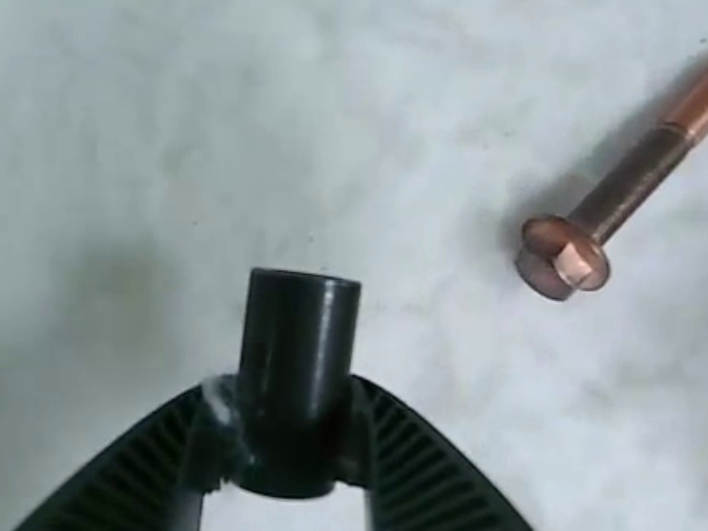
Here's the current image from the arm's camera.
Query: Of the two, the spot at pixel (288, 216) and the short black tube-shaped sleeve at (298, 382), which one is farther back? Reply in plain English.
Result: I'd go with the spot at pixel (288, 216).
Query: How far into the scene is the spot at pixel (506, 211), counting from the camera in mm? No need to be exact. Reply in plain English.
Result: About 156mm.
Query: please estimate depth for the spot at pixel (565, 338)
In mm, please. No need to be exact. Reply in plain English.
Result: It's 156mm away.
Query: Between the spot at pixel (530, 512) and the spot at pixel (266, 444), which is further from where the shot was taken? Reply in plain English.
Result: The spot at pixel (530, 512).
Query: Distance of the spot at pixel (256, 461) from camera < 70mm? Reply YES or NO.
Result: NO.
Query: how far away is the spot at pixel (565, 338) from the short black tube-shaped sleeve at (298, 382)
In mm, please. No need to be exact. Reply in plain English.
Result: They're about 69mm apart.
Query: What's the camera's distance to the spot at pixel (488, 292) in mm? No need to be exact. Reply in plain English.
Result: Maybe 154mm.
Query: how far the spot at pixel (256, 461) from the spot at pixel (488, 292)
In mm, please. No need to be exact. Reply in plain English.
Result: The distance is about 64mm.
